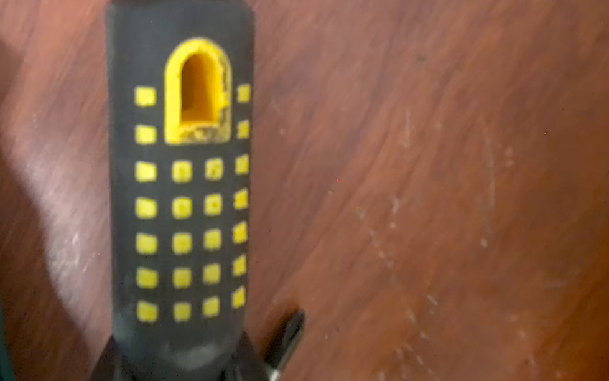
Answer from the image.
I need to know which is nearer the camera, the surface at column 7, row 307 or the surface at column 532, row 124.
The surface at column 7, row 307.
In terms of distance to the camera, which is greater: the dotted screwdriver located at column 186, row 205 or the surface at column 274, row 115?
The surface at column 274, row 115.
What distance is there between the surface at column 7, row 307 and the dotted screwdriver located at column 186, row 205? [cm]
5.7 cm.
From where the camera sits, does the surface at column 84, row 8 lie nearer than the surface at column 529, row 138? Yes or no?
Yes.
I want to know how far the surface at column 505, row 239 is from the camera. [cm]
11.4 cm.
How far does the camera sit from the surface at column 225, row 353? [cm]
7.9 cm.
Distance from the surface at column 84, row 8 to the surface at column 274, row 115? [cm]
4.5 cm.
